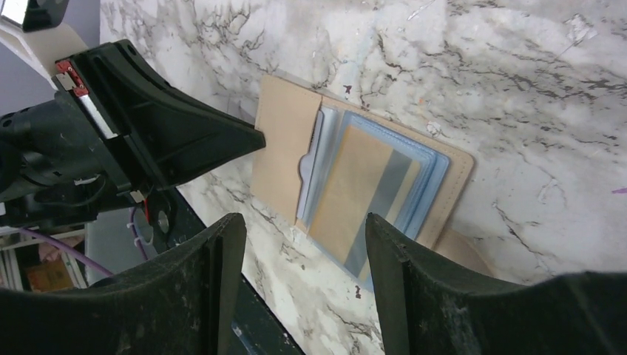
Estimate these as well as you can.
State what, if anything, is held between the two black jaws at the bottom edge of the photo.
Nothing; the jaws look empty.
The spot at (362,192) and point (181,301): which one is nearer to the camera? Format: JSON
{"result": "point (181,301)"}
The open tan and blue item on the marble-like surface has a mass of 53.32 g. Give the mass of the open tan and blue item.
Its mass is 53.32 g.
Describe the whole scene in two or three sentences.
A flat tan and blue case or box lies open on a speckled white marble-like surface, with a tan panel crossed by a grey stripe inside it. A black tapered robotic tool reaches in from the left, its tip at the tan flap. Two dark gripper jaws rise from the bottom edge, and a dim background with a purple cable shows at the lower left.
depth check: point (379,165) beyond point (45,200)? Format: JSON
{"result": false}
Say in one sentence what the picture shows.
A black robotic tool reaches toward an open tan and blue case on a marble-like surface, seen from above a pair of dark gripper jaws.
